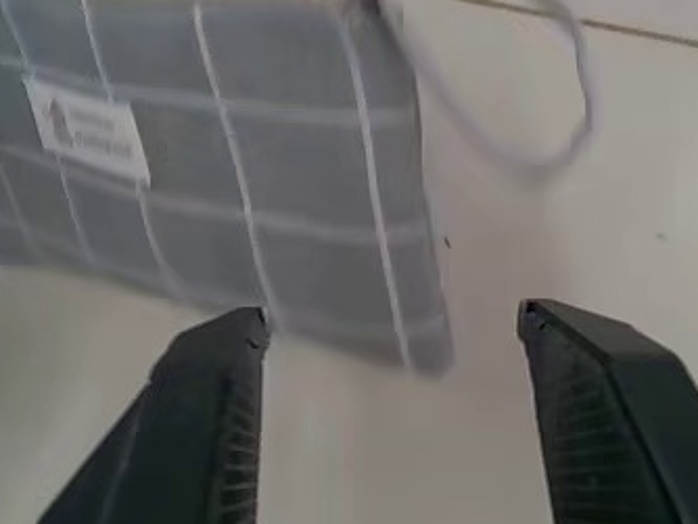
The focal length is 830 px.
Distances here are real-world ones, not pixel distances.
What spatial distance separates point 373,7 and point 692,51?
0.191 m

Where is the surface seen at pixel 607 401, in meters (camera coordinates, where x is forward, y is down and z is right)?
(0.072, 0.012, 0.023)

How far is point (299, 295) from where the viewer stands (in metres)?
0.279

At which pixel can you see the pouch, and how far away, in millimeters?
(182, 161), 274 millimeters

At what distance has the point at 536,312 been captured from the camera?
0.097m

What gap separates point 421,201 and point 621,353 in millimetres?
173

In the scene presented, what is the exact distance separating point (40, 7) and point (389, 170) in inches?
5.16

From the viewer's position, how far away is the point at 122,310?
0.367m

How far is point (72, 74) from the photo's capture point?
0.279 meters

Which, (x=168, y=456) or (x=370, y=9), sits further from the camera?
(x=370, y=9)

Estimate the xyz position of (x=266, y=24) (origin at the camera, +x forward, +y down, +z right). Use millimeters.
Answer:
(226, -66, -23)

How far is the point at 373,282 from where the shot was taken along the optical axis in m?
0.260

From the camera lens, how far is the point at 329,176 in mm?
244

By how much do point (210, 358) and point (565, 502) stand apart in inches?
1.53

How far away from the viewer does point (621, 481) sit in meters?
0.067

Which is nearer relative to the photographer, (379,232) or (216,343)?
(216,343)

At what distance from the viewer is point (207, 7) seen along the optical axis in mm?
234
